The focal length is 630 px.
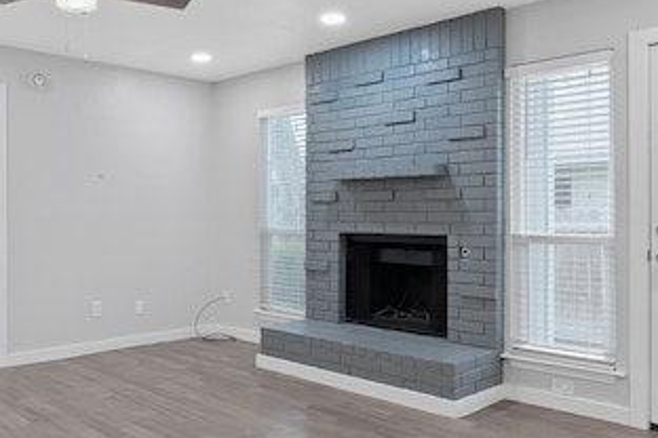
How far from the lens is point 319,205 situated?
5.31 metres

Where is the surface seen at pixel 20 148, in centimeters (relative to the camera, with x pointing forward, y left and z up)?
(477, 249, 57)

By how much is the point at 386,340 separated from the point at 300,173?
1.80 m

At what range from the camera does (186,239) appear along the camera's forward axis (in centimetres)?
608

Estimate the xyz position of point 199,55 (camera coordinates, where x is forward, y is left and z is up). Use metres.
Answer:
(5.25, 1.12, 1.38)

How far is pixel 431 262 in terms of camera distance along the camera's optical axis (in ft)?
15.7

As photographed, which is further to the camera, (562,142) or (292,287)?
(292,287)

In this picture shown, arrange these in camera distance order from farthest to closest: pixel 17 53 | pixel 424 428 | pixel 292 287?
pixel 292 287 > pixel 17 53 > pixel 424 428

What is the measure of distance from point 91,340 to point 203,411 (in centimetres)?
200

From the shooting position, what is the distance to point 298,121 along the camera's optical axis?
5.68 meters

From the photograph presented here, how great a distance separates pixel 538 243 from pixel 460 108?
3.38 feet

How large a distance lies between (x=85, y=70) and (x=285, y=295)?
2681mm

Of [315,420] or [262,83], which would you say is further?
[262,83]

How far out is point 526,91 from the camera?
4335 millimetres

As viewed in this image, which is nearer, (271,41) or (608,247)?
(608,247)

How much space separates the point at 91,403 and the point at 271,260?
2.38 m

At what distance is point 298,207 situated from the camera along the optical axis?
568 centimetres

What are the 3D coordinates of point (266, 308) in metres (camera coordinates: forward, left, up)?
(5.84, 0.61, -0.84)

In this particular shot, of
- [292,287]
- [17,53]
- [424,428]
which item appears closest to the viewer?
[424,428]

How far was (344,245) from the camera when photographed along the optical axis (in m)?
5.18

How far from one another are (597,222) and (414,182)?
124 cm

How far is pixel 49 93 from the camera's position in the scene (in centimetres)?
498

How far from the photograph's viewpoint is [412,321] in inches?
194
